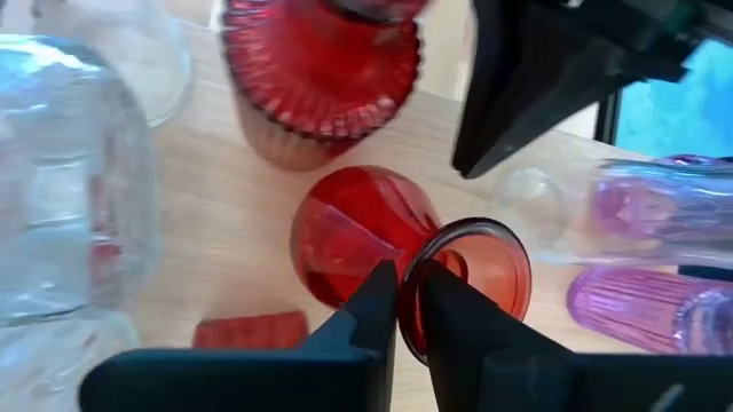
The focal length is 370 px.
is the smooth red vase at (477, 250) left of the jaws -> Nope.
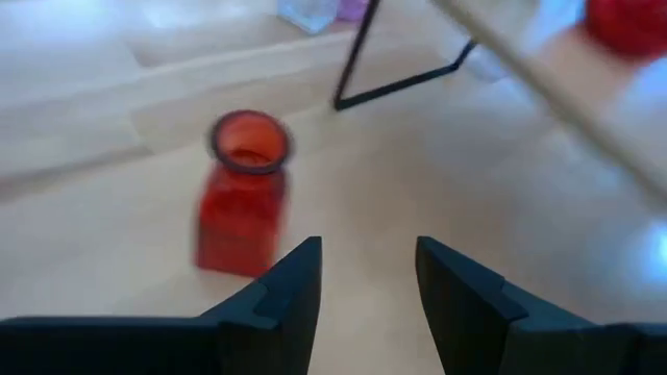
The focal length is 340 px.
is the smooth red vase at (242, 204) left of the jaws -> Yep.
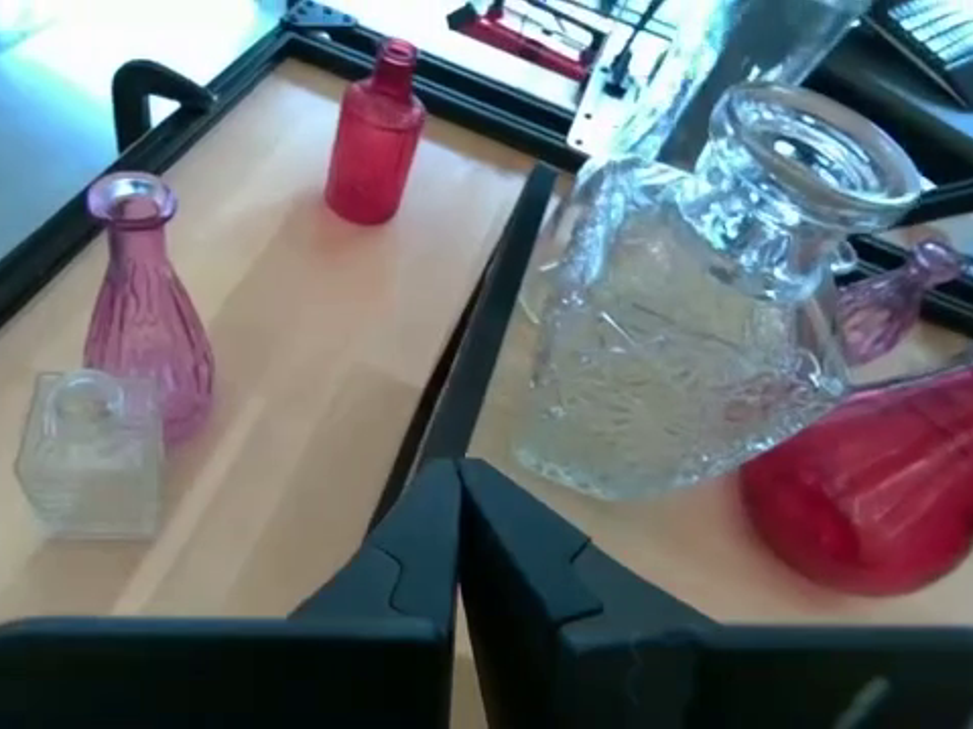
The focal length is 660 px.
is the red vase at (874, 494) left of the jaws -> Nope.
